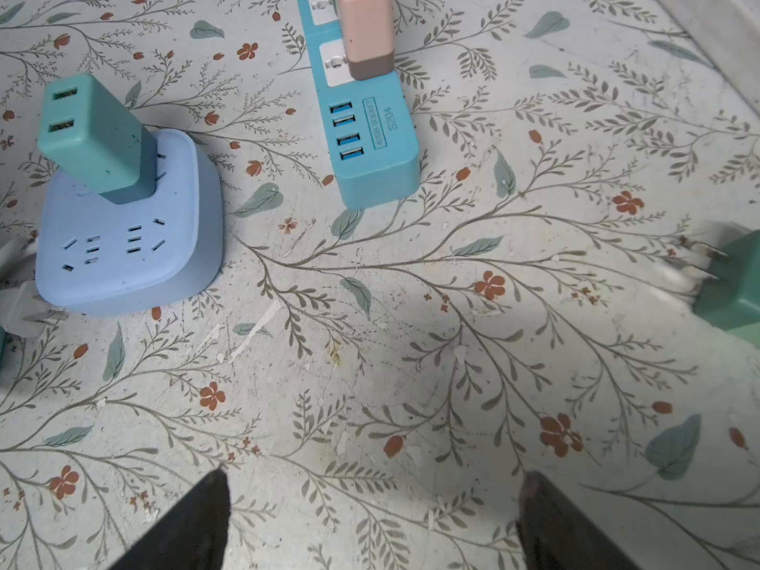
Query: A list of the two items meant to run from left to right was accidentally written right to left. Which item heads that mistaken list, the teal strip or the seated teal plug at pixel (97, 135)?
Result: the teal strip
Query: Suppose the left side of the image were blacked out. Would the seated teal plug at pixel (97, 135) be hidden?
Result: yes
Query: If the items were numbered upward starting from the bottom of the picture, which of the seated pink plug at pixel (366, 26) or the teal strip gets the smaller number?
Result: the teal strip
